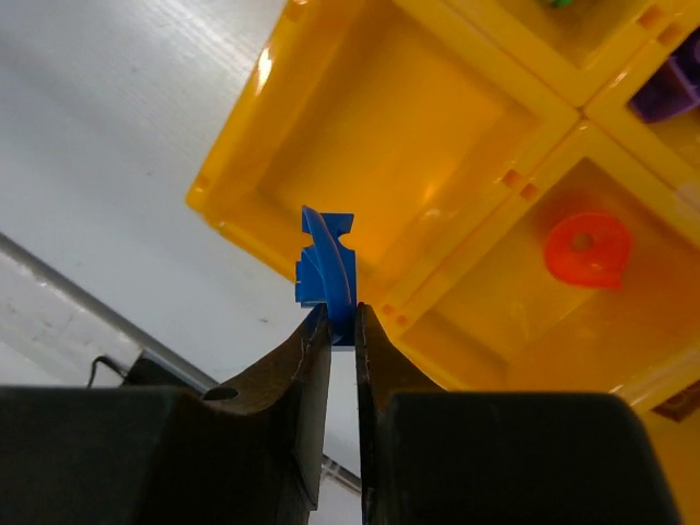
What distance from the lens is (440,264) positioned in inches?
8.03

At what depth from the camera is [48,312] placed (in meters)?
0.380

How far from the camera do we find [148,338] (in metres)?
0.378

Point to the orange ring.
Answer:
(588, 249)

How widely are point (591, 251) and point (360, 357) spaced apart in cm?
20.6

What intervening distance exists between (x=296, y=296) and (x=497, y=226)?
9.6cm

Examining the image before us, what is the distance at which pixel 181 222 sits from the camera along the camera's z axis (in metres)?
0.315

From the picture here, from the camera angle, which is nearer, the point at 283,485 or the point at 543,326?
the point at 283,485

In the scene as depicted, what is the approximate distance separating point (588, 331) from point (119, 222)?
337mm

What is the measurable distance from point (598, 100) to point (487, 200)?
55mm

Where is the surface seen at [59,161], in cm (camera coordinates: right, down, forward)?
(-21.9, -7.3, 31.1)

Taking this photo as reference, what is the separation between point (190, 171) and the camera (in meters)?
0.295

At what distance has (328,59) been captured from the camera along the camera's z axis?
9.33 inches

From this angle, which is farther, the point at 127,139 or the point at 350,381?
the point at 127,139

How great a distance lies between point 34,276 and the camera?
365 millimetres

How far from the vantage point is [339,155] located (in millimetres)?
266

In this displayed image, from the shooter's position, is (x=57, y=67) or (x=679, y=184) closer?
(x=679, y=184)

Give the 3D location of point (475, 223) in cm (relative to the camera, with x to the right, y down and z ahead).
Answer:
(5.2, -1.6, 19.2)
